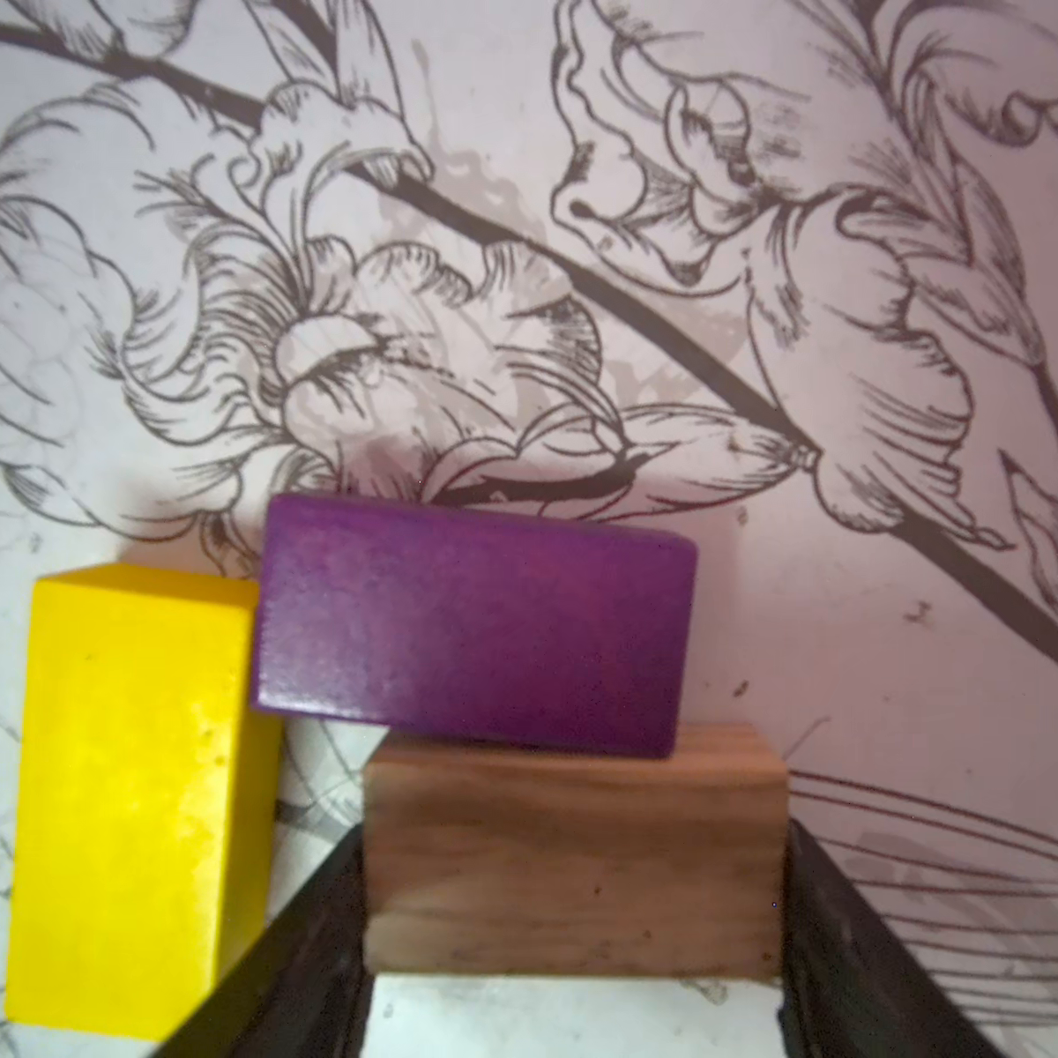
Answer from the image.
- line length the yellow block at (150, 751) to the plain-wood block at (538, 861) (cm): 5.6
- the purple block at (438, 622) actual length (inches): 2.3
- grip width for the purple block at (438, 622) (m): 0.029
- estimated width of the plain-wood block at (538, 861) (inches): 1.1
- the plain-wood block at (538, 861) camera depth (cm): 8.3
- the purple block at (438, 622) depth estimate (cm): 8.2
